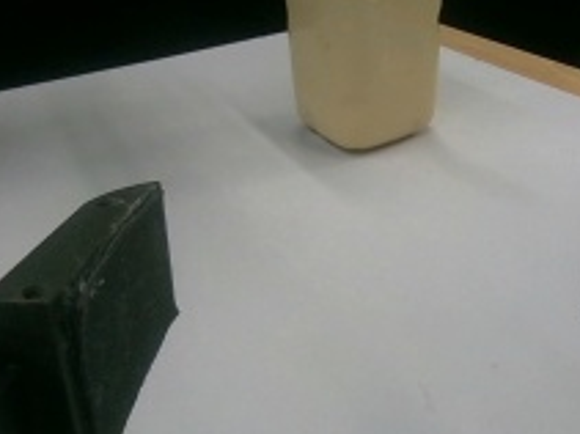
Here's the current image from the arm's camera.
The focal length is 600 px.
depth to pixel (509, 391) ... 22.9 centimetres
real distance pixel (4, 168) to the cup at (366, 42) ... 26.9 centimetres
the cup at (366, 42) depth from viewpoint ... 36.4 centimetres
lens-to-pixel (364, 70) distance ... 37.3 centimetres
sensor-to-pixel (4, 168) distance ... 44.0 centimetres
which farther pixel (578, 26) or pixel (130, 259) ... Pixel (578, 26)
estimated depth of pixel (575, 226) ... 31.8 centimetres
